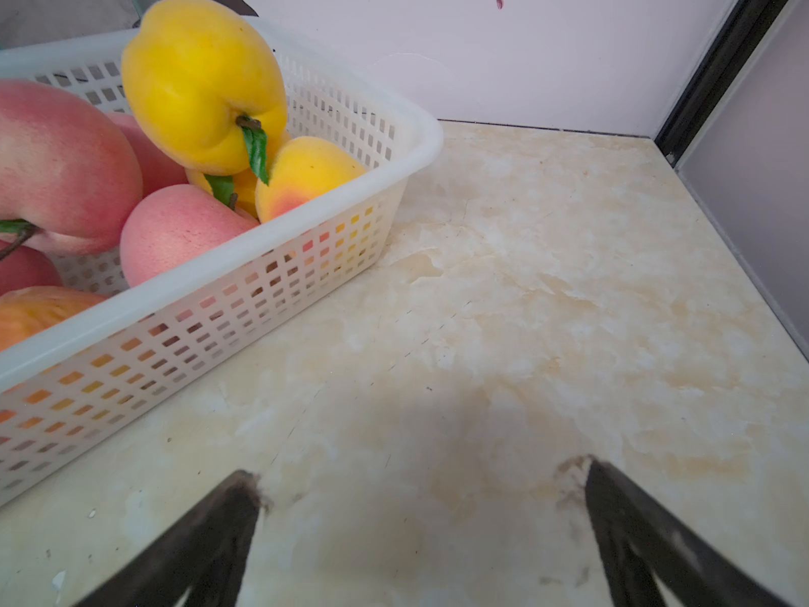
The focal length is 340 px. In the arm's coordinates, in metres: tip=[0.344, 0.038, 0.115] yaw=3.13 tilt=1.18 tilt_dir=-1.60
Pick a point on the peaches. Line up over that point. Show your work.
Peaches: pixel (36, 158)
Where the gripper would land: (411, 542)
Offset right in the picture ≈ -0.180 m
Offset up in the picture ≈ 0.120 m
Picture right, in the arm's axes = (cos(yaw), sin(yaw)) = (cos(3.13), sin(3.13)) = (-1.000, 0.012)
Picture up, in the arm's axes = (-sin(yaw), cos(yaw)) = (-0.012, -1.000)
Move = offset right × picture right + offset up × picture up = -0.180 × (-1.000, 0.012) + 0.120 × (-0.012, -1.000) = (0.179, -0.122) m
Target = tip + move = (0.344, 0.038) + (0.179, -0.122) = (0.523, -0.084) m
Length of the move = √(0.179² + (-0.122)²) = 0.217 m
Lined up before moving (within 0.02 m)? 0.217 ≥ 0.02, so no
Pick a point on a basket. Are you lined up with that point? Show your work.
Basket: pixel (261, 294)
Where the gripper would land: (411, 542)
Offset right in the picture ≈ -0.087 m
Offset up in the picture ≈ 0.097 m
Picture right, in the arm's axes = (cos(yaw), sin(yaw)) = (cos(3.13), sin(3.13)) = (-1.000, 0.012)
Picture up, in the arm's axes = (-sin(yaw), cos(yaw)) = (-0.012, -1.000)
Move = offset right × picture right + offset up × picture up = -0.087 × (-1.000, 0.012) + 0.097 × (-0.012, -1.000) = (0.086, -0.098) m
Target = tip + move = (0.344, 0.038) + (0.086, -0.098) = (0.430, -0.060) m
Length of the move = √(0.086² + (-0.098)²) = 0.130 m
Lined up (within 0.02 m)? 0.130 ≥ 0.02, so no
